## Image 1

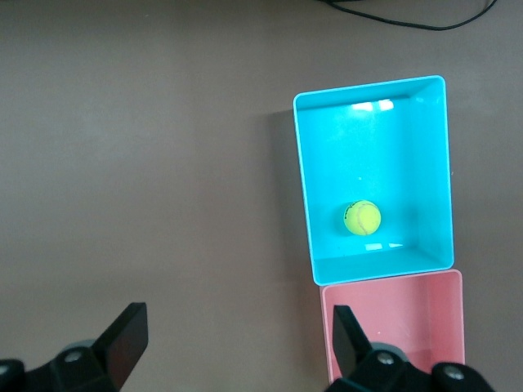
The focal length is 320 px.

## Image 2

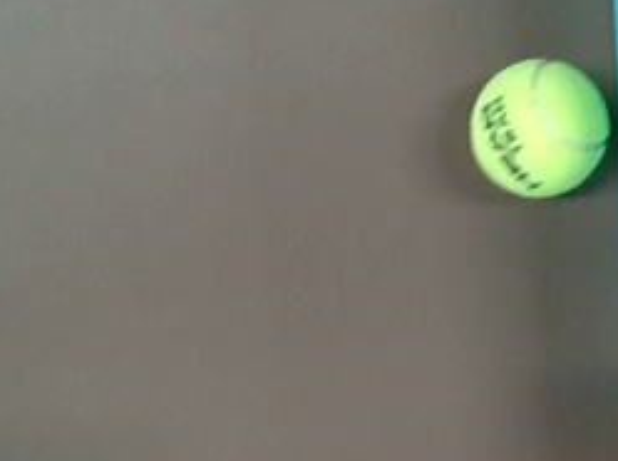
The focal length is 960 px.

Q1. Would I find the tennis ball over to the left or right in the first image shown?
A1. right

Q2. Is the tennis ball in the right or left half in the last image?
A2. right

